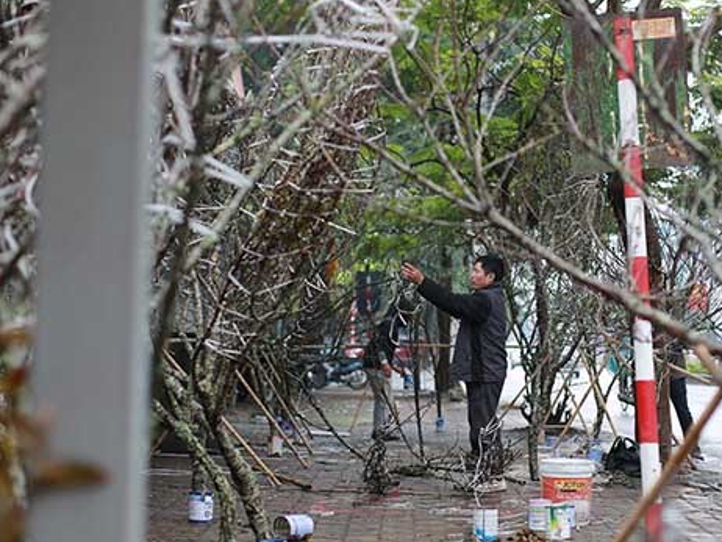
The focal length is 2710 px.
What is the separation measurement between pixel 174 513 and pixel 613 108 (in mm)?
5439

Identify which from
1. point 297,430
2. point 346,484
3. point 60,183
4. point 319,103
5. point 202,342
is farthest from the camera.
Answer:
point 297,430

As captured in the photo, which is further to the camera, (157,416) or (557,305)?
(557,305)

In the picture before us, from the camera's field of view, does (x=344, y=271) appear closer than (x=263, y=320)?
No

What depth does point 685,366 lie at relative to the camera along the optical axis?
26.4 metres

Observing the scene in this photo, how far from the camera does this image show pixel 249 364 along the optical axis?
26.5 metres

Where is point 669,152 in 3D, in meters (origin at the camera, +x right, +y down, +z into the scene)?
(1.82, -0.70, 15.95)

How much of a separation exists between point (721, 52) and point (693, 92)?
2.27m

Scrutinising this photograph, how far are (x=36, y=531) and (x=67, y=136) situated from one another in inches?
24.4

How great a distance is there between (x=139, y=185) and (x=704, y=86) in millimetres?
4857

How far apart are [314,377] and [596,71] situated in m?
36.9

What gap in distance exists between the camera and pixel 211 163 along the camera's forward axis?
25.9 feet

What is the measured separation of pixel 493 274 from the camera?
24169 millimetres

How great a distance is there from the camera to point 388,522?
19.5 metres

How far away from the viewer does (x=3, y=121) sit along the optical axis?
5.02m

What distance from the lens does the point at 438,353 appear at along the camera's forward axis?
129 ft

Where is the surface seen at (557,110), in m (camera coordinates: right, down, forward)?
(1.62, -1.33, 22.46)

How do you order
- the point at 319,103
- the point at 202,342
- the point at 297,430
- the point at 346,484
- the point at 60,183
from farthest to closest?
the point at 297,430 → the point at 346,484 → the point at 202,342 → the point at 319,103 → the point at 60,183

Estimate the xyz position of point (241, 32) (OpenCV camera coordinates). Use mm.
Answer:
(-358, -716, 8130)

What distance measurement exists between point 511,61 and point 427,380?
2906 cm

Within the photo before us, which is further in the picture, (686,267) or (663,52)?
(686,267)

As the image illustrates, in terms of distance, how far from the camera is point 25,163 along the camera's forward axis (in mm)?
7145

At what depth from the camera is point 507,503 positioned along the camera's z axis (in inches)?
851
